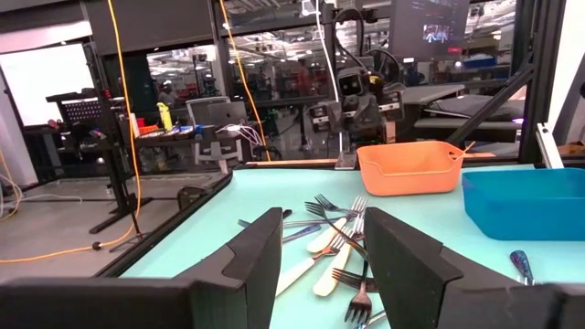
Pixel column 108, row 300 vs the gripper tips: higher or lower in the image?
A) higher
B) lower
B
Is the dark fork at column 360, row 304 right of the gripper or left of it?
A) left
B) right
B
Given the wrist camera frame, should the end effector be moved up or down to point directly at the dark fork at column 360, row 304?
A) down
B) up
A
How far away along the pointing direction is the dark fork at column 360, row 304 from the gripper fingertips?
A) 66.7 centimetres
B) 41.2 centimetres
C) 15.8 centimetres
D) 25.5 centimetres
C
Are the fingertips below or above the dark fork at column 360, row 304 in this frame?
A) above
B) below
A
